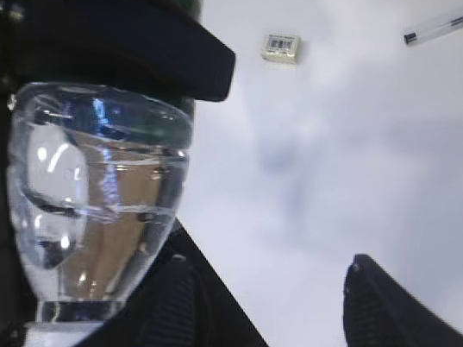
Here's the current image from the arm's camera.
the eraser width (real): 0.025 metres
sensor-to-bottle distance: 0.130 metres
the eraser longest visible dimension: 0.035 metres
